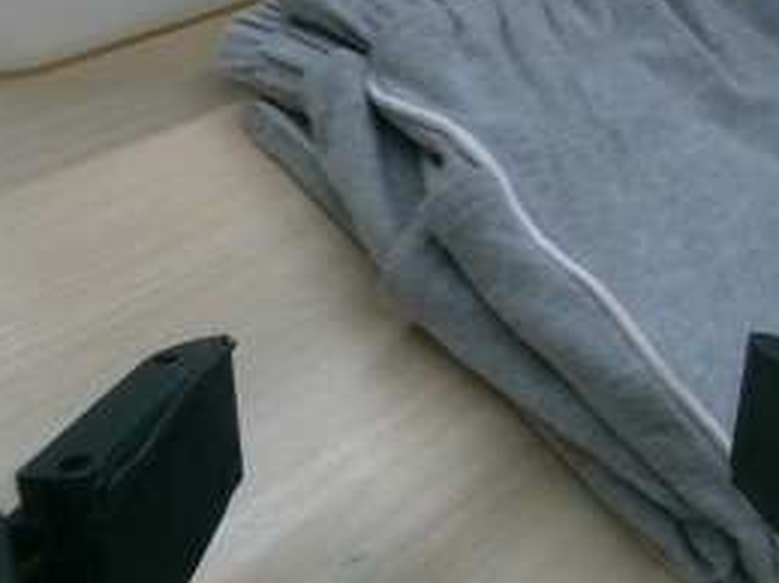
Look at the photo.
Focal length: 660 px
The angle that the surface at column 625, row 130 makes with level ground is 22 degrees.
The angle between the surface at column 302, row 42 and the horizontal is 15 degrees.
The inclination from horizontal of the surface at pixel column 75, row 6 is 84 degrees.
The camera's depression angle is 52 degrees.
